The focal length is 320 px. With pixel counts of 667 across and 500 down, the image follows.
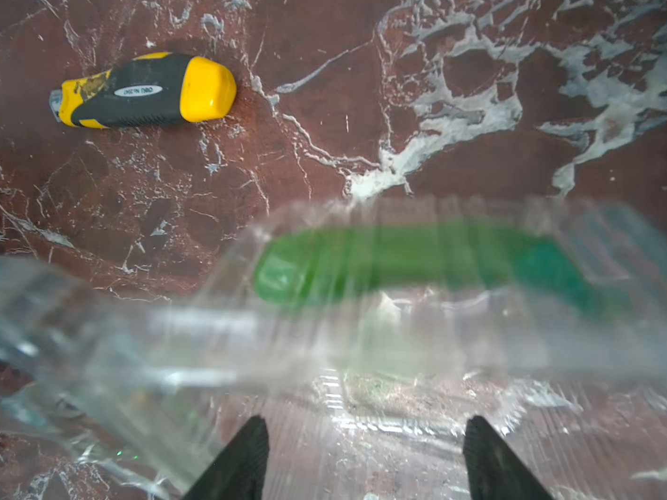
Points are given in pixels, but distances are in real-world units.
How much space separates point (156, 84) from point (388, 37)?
0.134 meters

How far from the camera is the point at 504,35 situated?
14.3cm

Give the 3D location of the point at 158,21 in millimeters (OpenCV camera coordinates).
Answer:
(-110, -136, 215)

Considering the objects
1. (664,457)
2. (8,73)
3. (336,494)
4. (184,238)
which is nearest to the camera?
(664,457)

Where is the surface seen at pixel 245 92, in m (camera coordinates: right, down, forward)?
(-0.052, -0.089, 0.198)

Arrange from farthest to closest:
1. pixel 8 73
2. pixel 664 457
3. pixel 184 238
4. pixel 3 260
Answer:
pixel 3 260
pixel 8 73
pixel 184 238
pixel 664 457

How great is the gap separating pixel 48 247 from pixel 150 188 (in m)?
0.118

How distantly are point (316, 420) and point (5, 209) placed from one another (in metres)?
0.306

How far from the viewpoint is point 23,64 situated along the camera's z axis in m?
0.265

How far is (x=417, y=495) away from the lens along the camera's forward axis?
18.2 centimetres

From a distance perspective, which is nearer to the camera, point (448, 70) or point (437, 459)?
point (448, 70)

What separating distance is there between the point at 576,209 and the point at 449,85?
0.272 feet

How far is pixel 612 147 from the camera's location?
0.430 feet

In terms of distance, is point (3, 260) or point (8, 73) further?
point (3, 260)

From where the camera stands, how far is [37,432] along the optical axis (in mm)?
313

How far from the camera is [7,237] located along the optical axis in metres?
0.297

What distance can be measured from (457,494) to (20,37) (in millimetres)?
421

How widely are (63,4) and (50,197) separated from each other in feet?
0.427

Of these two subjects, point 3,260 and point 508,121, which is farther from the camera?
point 3,260

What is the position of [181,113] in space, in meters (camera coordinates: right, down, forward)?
(-0.086, -0.073, 0.193)

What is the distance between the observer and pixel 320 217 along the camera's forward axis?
18.8cm

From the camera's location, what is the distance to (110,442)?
0.279m

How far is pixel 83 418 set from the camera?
28.8cm
